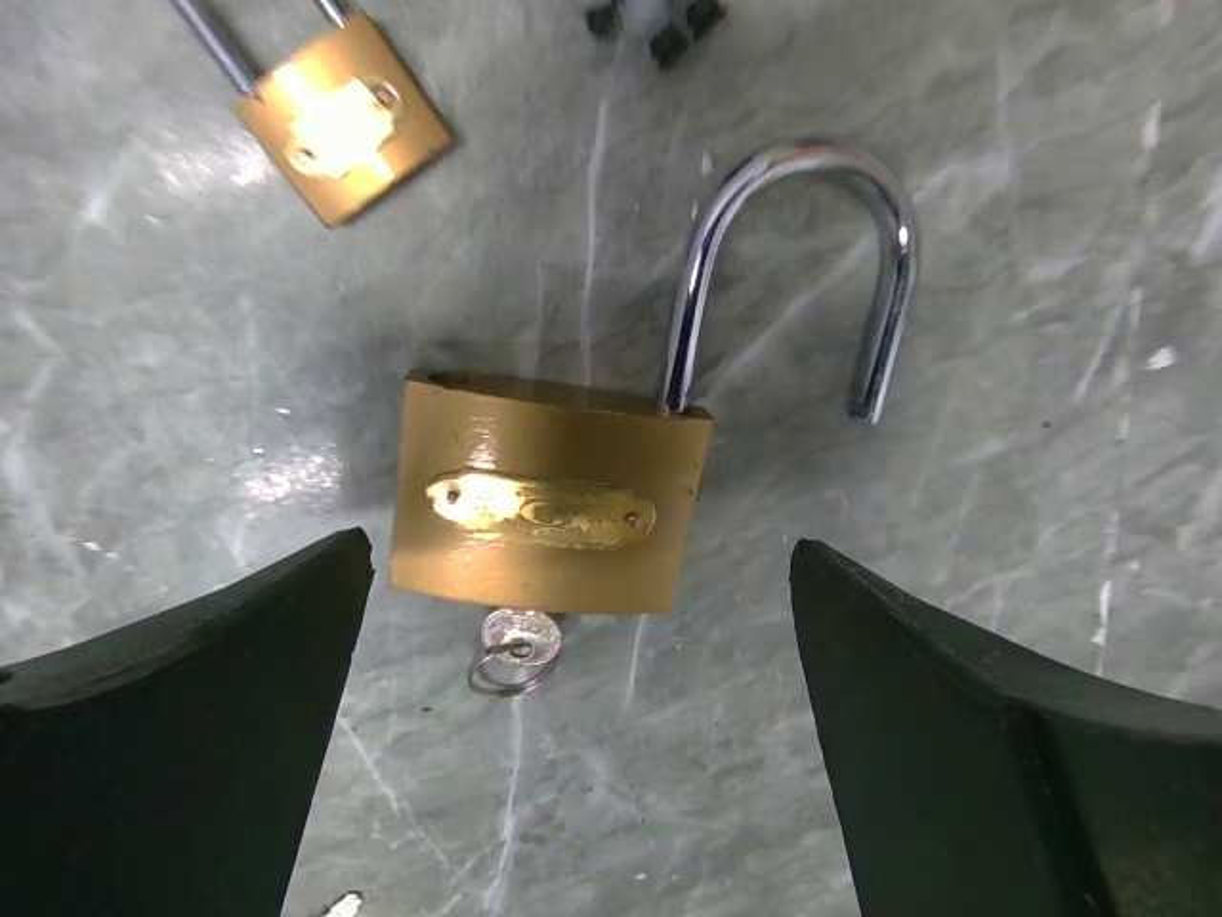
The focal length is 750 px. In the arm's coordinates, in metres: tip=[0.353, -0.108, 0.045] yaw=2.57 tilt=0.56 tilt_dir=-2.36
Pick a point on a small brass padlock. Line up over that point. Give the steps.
Small brass padlock: pixel (548, 495)
Where the gripper would land: (572, 521)
Error right in the picture ≈ -0.005 m
Error up in the picture ≈ 0.006 m
Picture right, in the arm's axes = (cos(yaw), sin(yaw)) = (cos(2.57), sin(2.57)) = (-0.841, 0.541)
Picture up, in the arm's axes = (-sin(yaw), cos(yaw)) = (-0.541, -0.841)
Move = error right · picture right + error up · picture up = -0.005 · (-0.841, 0.541) + 0.006 · (-0.541, -0.841) = (0.001, -0.008) m
New position = tip + move = (0.353, -0.108) + (0.001, -0.008) = (0.354, -0.116) m
Distance to move = √(0.001² + (-0.008)²) = 0.008 m
Lined up before the move (within 0.02 m)? 0.008 < 0.02, so yes
